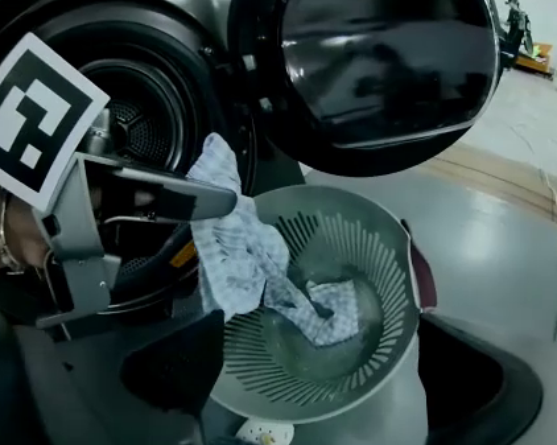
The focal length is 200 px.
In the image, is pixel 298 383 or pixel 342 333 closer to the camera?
pixel 298 383

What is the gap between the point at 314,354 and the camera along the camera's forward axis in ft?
1.335

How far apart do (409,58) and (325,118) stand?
154mm

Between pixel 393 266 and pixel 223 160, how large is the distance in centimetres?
27.8

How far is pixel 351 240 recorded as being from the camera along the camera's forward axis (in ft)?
1.236

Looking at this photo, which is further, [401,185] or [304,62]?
[401,185]

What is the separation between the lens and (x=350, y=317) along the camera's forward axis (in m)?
0.425

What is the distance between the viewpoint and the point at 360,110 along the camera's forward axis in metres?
0.241

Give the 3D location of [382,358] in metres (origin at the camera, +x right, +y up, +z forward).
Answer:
(0.133, -0.189, 0.216)

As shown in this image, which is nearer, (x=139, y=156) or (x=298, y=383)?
(x=298, y=383)

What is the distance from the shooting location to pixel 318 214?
37.3cm

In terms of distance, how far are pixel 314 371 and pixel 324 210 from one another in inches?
13.91

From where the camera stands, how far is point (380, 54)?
0.195 metres

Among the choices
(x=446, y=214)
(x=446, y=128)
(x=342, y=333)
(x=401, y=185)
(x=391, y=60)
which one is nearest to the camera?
(x=391, y=60)

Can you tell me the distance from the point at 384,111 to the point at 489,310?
1.644 feet

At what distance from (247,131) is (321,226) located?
23.2cm

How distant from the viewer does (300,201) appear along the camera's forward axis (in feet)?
1.183

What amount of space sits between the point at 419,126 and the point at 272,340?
0.541m

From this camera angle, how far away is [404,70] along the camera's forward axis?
0.202 meters

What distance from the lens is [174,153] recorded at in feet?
2.263

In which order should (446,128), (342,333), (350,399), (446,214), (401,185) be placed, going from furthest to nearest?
(401,185) → (446,214) → (342,333) → (446,128) → (350,399)

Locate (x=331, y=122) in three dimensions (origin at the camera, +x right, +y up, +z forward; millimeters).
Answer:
(71, 141, 253)

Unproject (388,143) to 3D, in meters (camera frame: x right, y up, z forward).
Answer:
(0.165, 0.124, 0.262)
